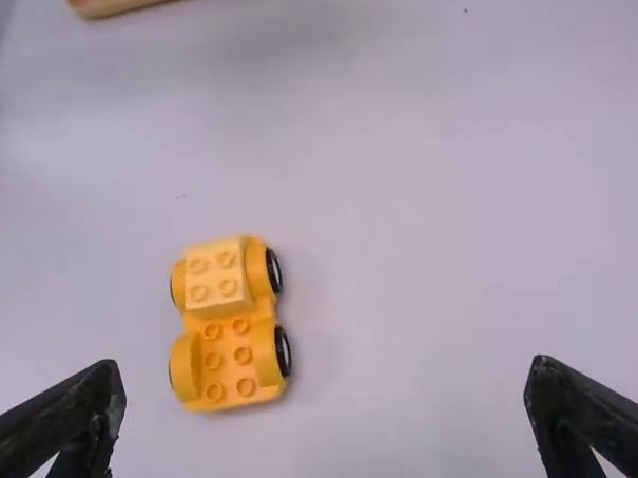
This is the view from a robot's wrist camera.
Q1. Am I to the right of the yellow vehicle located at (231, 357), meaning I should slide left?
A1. Yes.

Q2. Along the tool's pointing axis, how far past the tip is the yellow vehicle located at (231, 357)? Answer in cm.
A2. 9.9 cm.

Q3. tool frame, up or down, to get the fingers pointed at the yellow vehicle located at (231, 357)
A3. Down.

